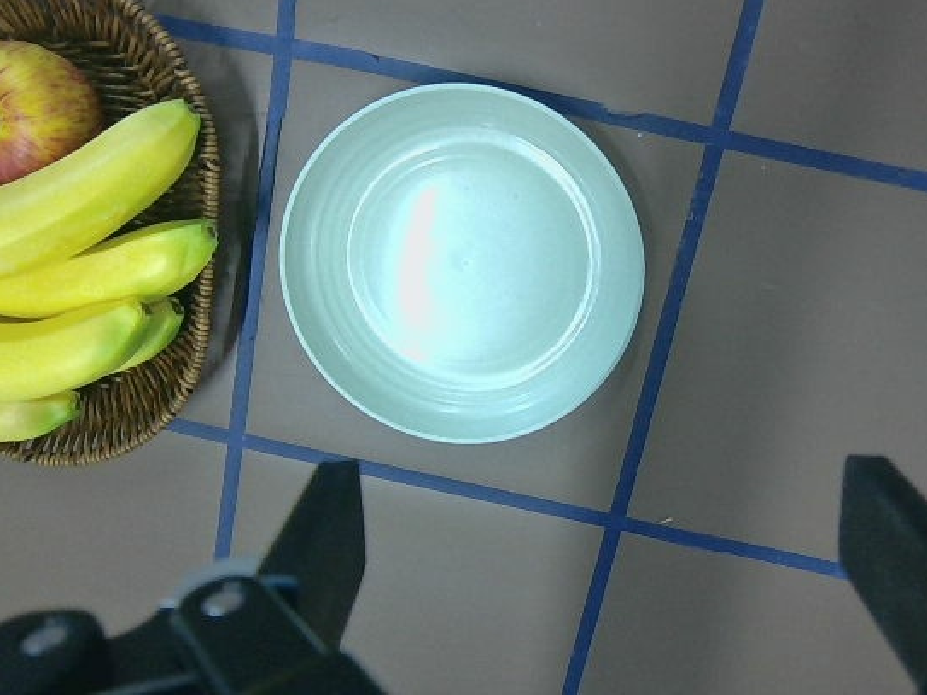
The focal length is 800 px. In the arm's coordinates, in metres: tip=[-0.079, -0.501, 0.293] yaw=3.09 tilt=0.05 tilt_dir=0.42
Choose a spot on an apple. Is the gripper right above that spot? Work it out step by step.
Apple: pixel (41, 106)
Where the gripper would land: (597, 236)
Offset right in the image ≈ -0.263 m
Offset up in the image ≈ 0.074 m
Image right, in the arm's axes = (cos(yaw), sin(yaw)) = (cos(3.09), sin(3.09)) = (-0.999, 0.052)
Image up, in the arm's axes = (-sin(yaw), cos(yaw)) = (-0.052, -0.999)
Move = offset right × image right + offset up × image up = -0.263 × (-0.999, 0.052) + 0.074 × (-0.052, -0.999) = (0.259, -0.088) m
New position = tip + move = (-0.079, -0.501) + (0.259, -0.088) = (0.180, -0.589) m
Length of the move = √(0.259² + (-0.088)²) = 0.274 m
Lined up (within 0.02 m)? 0.274 ≥ 0.02, so no
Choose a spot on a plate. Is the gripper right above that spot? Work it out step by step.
Plate: pixel (463, 243)
Where the gripper would land: (597, 236)
Offset right in the image ≈ -0.074 m
Offset up in the image ≈ -0.004 m
Image right, in the arm's axes = (cos(yaw), sin(yaw)) = (cos(3.09), sin(3.09)) = (-0.999, 0.052)
Image up, in the arm's axes = (-sin(yaw), cos(yaw)) = (-0.052, -0.999)
Move = offset right × image right + offset up × image up = -0.074 × (-0.999, 0.052) + (-0.004) × (-0.052, -0.999) = (0.074, 0.000) m
New position = tip + move = (-0.079, -0.501) + (0.074, 0.000) = (-0.005, -0.501) m
Length of the move = √(0.074² + 0.000²) = 0.074 m
Lined up (within 0.02 m)? 0.074 ≥ 0.02, so no
